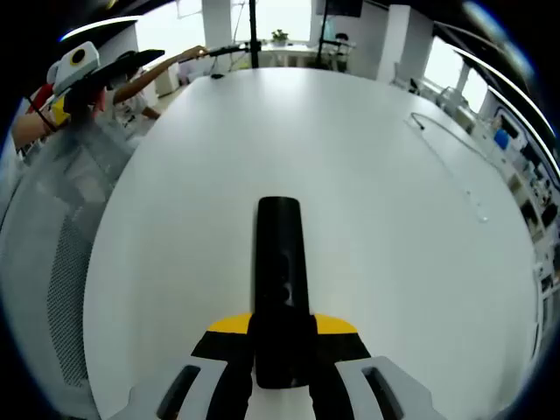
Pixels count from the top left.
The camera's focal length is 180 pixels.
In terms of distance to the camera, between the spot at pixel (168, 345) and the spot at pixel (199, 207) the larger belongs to the spot at pixel (199, 207).
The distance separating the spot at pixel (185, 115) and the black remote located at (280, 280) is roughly 36 centimeters.
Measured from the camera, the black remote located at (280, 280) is 11 centimeters away.
